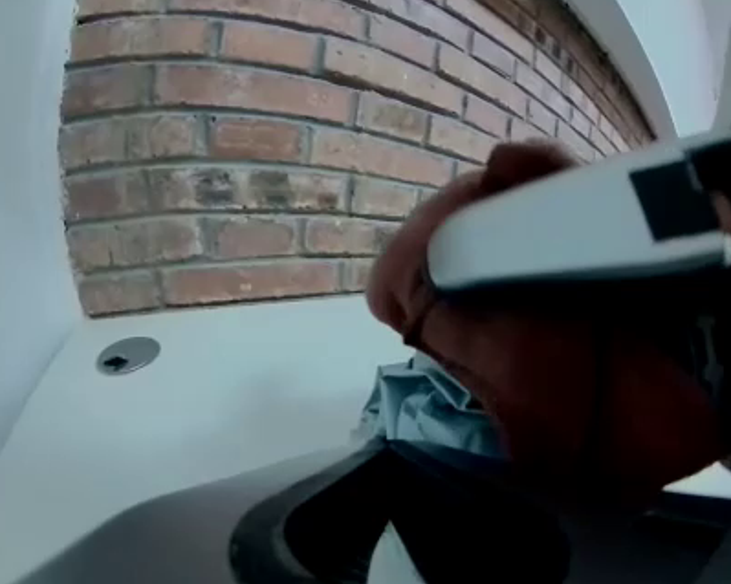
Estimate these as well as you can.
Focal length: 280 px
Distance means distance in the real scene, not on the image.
range the spot at 220,68 to the spot at 526,171: 34.8 cm
additional distance the spot at 220,68 beyond the spot at 526,171: 15.7 cm
the spot at 184,163 depth: 27.5 cm
estimated 3D distance, the spot at 275,54 to the spot at 189,202: 20.5 cm
the spot at 233,235 distance from the spot at 184,163: 10.3 cm
the spot at 209,165 camera distance: 28.9 cm
camera-to-spot at 189,202 distance: 29.4 cm
the spot at 275,54 depth value: 26.8 cm
